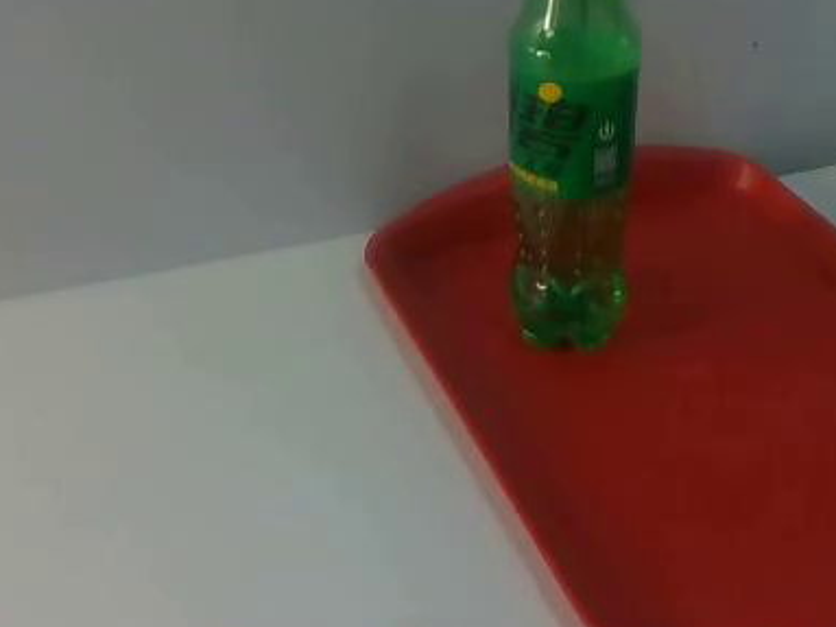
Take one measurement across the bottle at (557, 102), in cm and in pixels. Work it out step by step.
Actual size ≈ 5.6 cm
Endpoints: (511, 102), (636, 102)
Apparent size = 636 - 511 = 125 px
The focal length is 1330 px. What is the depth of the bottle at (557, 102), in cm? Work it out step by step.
Distance = focal length × actual size / apparent size = 1330 × 5.6 / 125 = 59.6 cm
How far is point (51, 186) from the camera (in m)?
0.695
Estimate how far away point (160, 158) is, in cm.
70.3
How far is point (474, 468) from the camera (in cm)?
61.5
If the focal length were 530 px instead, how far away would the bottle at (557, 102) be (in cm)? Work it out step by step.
Distance = focal length × actual size / apparent size = 530 × 5.6 / 125 = 23.7 cm
